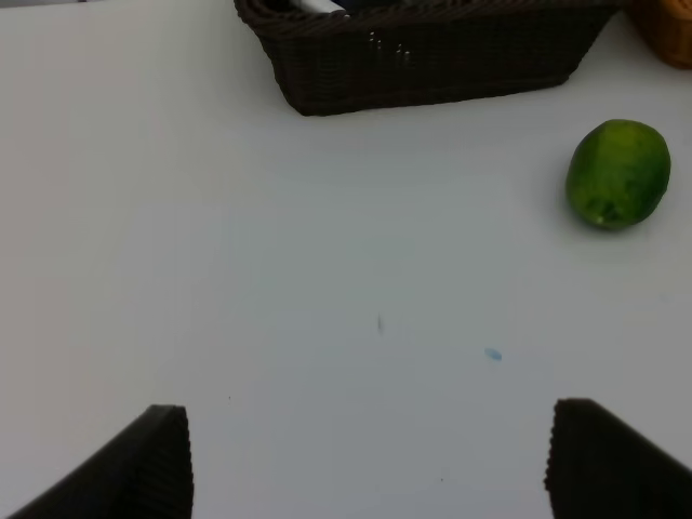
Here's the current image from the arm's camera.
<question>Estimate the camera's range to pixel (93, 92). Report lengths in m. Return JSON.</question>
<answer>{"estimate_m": 0.497}</answer>
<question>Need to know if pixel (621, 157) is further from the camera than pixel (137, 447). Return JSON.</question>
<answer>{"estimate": true}</answer>
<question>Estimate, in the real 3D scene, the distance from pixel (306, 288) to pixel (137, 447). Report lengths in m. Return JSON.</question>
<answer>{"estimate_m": 0.291}</answer>
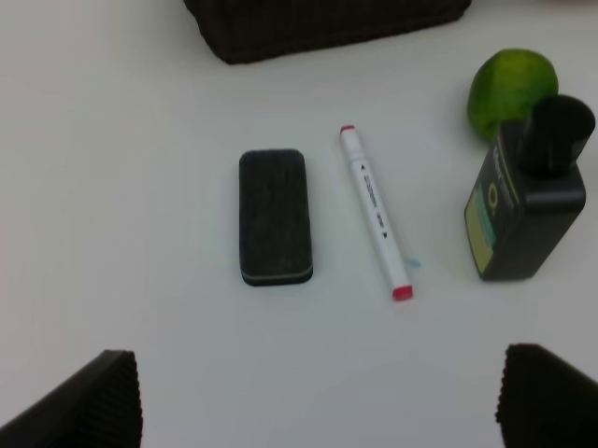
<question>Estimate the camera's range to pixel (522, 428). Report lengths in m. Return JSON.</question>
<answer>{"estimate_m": 0.106}</answer>
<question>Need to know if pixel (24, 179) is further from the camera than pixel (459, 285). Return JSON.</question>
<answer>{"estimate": true}</answer>
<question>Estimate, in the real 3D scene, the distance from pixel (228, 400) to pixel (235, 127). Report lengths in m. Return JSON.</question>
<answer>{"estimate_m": 0.245}</answer>
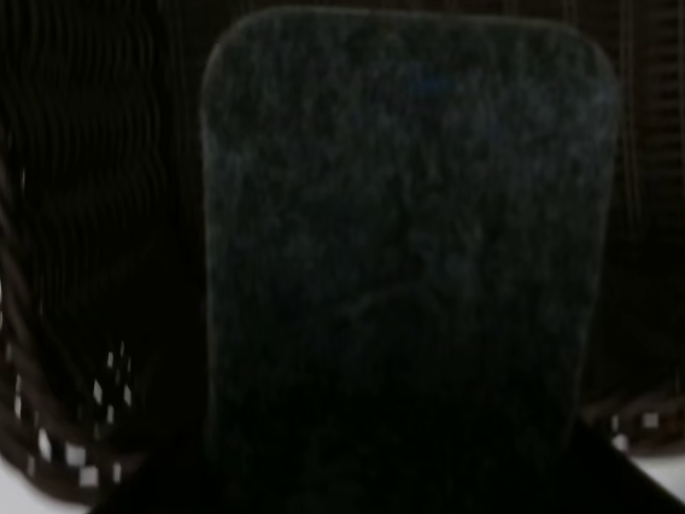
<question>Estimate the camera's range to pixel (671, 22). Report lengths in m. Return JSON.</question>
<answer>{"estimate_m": 0.258}</answer>
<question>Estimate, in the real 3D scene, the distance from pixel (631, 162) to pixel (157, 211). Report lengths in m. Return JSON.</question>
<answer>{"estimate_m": 0.165}</answer>
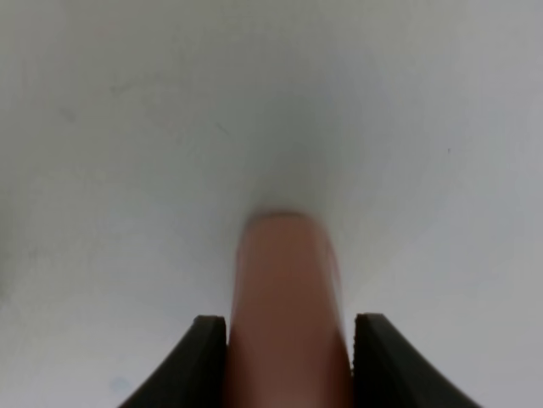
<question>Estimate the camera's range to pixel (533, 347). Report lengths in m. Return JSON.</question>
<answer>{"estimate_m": 0.160}</answer>
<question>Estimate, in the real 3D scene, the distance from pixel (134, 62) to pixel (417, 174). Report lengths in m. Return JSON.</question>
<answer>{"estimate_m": 0.077}</answer>
